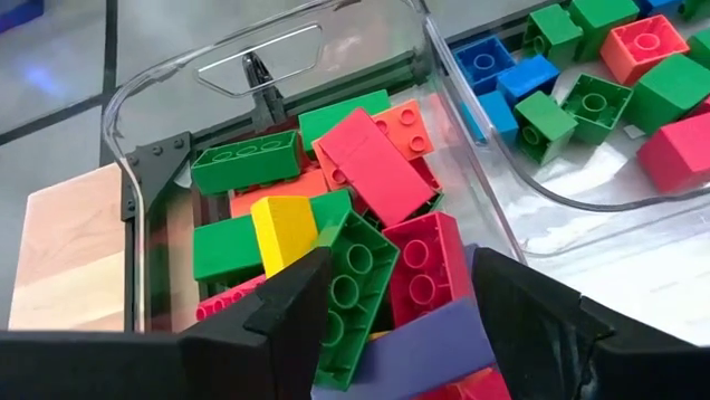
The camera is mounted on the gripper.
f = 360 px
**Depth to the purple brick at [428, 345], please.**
13.2cm.

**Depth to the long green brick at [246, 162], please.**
21.8cm.

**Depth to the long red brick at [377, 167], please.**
18.6cm.

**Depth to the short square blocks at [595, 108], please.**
22.7cm.

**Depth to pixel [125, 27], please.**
195.8cm.

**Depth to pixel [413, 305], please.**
16.4cm.

